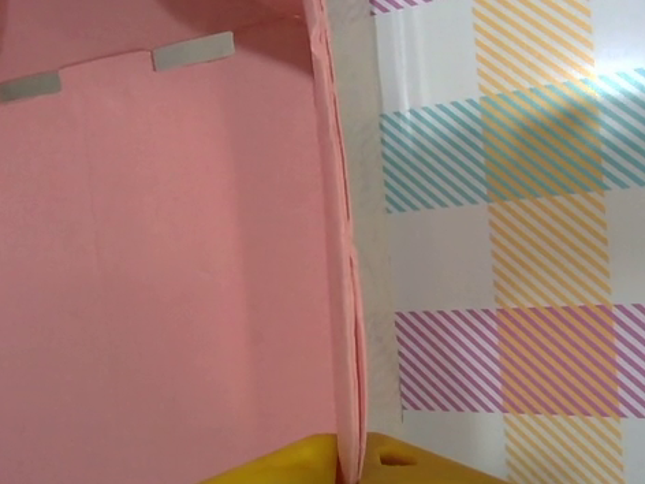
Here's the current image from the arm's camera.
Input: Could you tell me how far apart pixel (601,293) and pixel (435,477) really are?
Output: 38.6 centimeters.
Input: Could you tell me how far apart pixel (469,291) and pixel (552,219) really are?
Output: 8.8 centimeters.
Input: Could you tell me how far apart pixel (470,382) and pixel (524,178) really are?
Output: 17.4 centimeters.
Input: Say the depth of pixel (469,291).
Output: 44.4 centimeters.
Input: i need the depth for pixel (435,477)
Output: 7.3 centimeters.
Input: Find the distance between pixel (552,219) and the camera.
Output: 41.8 centimeters.
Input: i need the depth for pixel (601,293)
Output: 40.3 centimeters.
